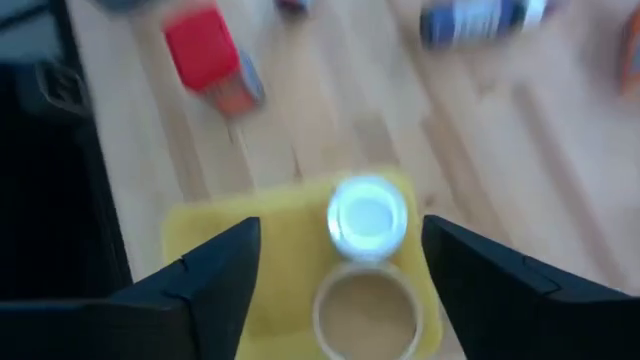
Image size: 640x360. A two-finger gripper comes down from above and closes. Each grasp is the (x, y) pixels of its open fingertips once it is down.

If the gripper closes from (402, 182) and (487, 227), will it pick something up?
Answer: No

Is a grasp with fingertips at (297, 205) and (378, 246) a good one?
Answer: No

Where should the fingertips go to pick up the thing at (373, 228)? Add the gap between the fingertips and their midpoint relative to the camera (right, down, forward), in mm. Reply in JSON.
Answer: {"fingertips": [[344, 171], [387, 271]], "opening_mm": 71, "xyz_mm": [31, 28, 214]}

